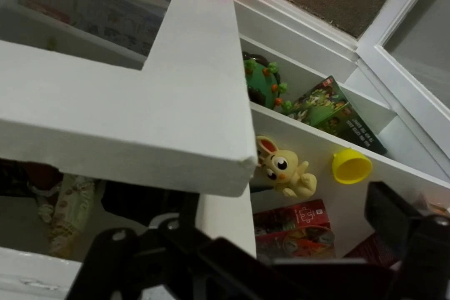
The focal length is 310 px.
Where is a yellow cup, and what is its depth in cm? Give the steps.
Pixel: (351, 167)
Opposite edges: (331, 166), (372, 166)
Size in pixels = 372 − 331 = 41 px
True size ≈ 6.5 cm
Depth = focal length × true size / size in pixels = 310 × 6.5 / 41 = 49.1 cm
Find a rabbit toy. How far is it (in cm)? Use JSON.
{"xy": [287, 171], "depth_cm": 46.6}
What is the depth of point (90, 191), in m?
0.433
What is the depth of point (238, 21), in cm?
93.0
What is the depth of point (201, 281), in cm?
9.5
